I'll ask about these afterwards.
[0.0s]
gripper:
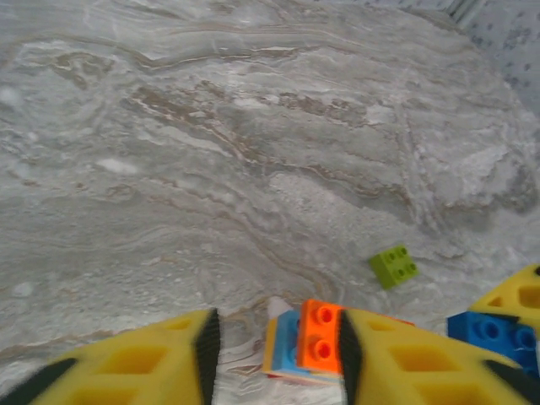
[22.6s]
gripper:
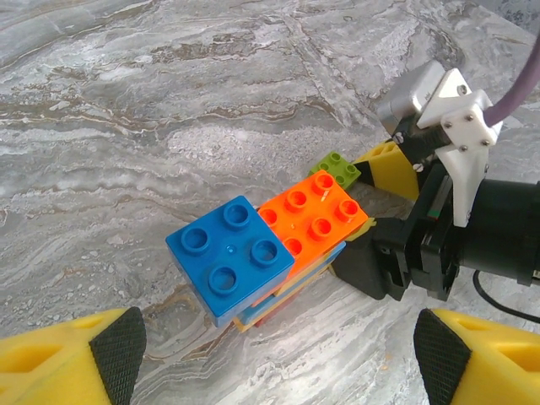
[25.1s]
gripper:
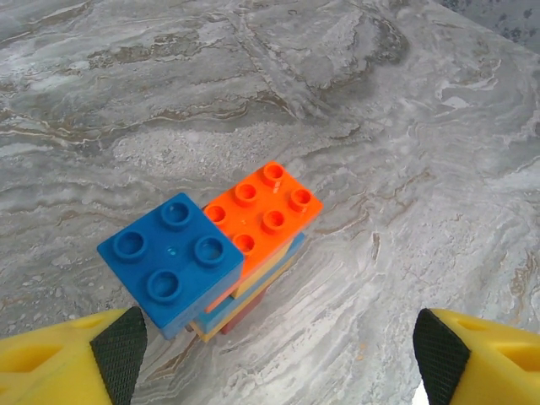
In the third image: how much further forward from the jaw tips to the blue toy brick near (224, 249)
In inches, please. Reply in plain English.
Along the tool axis, the blue toy brick near (224, 249) sits beyond the tool tip by 0.6 inches.
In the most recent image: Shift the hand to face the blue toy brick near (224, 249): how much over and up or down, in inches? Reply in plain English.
The planar move that aligns the end effector with the blue toy brick near (224, 249) is 0.7 inches to the left and 0.6 inches up.
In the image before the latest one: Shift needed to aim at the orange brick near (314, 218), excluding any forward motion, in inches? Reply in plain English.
The end effector points straight at the orange brick near (314, 218) after shifting 0.6 inches to the right and 0.2 inches up.
